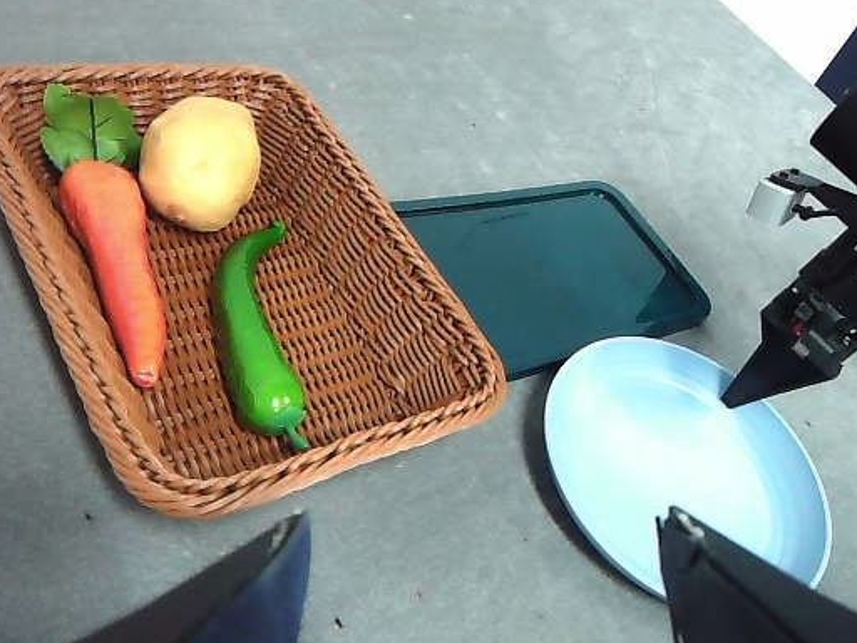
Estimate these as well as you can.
Query: Looking through the wrist camera, do I go up or down to face the orange carrot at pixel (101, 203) head-on?
Result: up
Query: Looking at the image, how far left or right of the fingertips is the brown wicker basket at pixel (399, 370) (meters)? Just the number. Count right as positive.
Result: -0.052
Query: how far should the hand go to the side and up or down to be in front of the yellow fruit
Use meters. Just the number. Use signs: + is right and up.
Result: -0.161, +0.031
